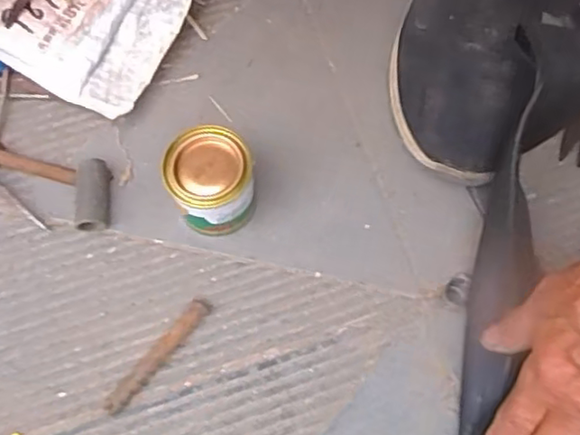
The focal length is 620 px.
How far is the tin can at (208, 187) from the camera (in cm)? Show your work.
Endpoints: (207, 125), (207, 235)
True size ≈ 7.1 cm
Apparent size = 235 - 125 = 110 px
Depth = focal length * true size / apparent size = 620 * 7.1 / 110 = 40.0 cm
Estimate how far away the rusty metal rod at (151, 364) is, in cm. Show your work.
Endpoints: (208, 300), (107, 413)
True size ≈ 9.2 cm
Apparent size = sqrt((208 - 107)^2 + (413 - 300)^2) = 152 px
Depth = focal length * true size / apparent size = 620 * 9.2 / 152 = 37.5 cm
